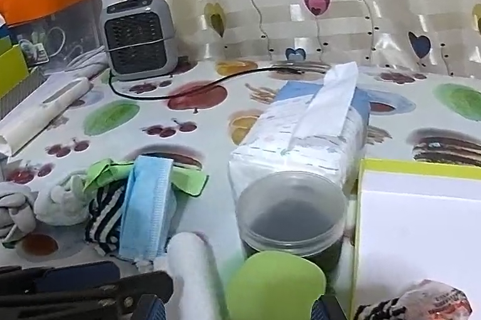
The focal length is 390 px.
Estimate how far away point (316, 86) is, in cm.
33.5
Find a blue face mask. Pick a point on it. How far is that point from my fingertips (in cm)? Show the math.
Where the fingertips would meet: pixel (237, 314), depth ~ 12.9 cm
Blue face mask: pixel (151, 202), depth ~ 28.9 cm
Ahead = object depth - fingertip depth = 28.9 - 12.9 = 16.0 cm
Right of the fingertips ~ -6.4 cm
Down from the fingertips ~ -4.1 cm
Distance = sqrt(ahead**2 + right**2 + down**2) = sqrt(16.0**2 + (-6.4)**2 + (-4.1)**2) = 17.7 cm
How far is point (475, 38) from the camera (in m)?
0.542
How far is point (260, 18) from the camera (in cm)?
63.3
